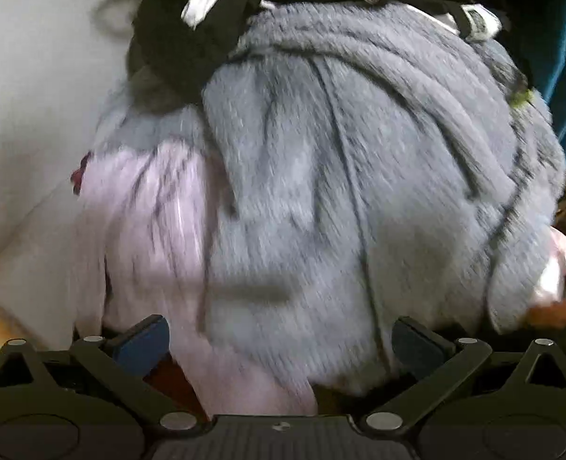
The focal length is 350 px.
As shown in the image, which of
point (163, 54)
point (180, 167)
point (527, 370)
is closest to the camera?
point (527, 370)

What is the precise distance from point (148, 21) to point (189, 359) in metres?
0.311

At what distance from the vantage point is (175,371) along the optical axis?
33.8cm

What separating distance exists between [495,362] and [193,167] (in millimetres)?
256

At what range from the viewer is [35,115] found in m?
1.153

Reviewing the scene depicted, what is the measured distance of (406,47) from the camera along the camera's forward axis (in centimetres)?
21.6

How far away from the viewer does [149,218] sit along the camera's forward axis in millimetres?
301

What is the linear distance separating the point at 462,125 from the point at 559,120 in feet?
0.898

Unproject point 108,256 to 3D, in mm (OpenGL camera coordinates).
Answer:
(-179, -27, -329)

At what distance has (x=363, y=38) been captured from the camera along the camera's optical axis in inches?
8.49

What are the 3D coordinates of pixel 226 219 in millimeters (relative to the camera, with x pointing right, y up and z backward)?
(-41, 7, -254)

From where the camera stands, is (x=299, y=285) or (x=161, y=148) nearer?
(x=299, y=285)

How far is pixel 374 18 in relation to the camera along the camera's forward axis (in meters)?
0.226

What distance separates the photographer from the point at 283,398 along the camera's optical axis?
1.009ft

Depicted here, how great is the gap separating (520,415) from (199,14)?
281 millimetres

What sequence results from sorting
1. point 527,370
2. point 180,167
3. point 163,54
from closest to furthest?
point 527,370
point 163,54
point 180,167

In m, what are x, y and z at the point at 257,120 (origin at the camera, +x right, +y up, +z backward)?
(-0.018, 0.079, -0.245)

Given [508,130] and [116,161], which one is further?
[116,161]

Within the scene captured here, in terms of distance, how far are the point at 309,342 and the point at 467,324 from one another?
0.132 metres

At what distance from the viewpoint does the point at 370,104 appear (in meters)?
0.215

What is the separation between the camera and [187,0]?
0.213m

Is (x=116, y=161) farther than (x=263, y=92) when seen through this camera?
Yes

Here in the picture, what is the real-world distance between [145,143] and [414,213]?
24.9cm
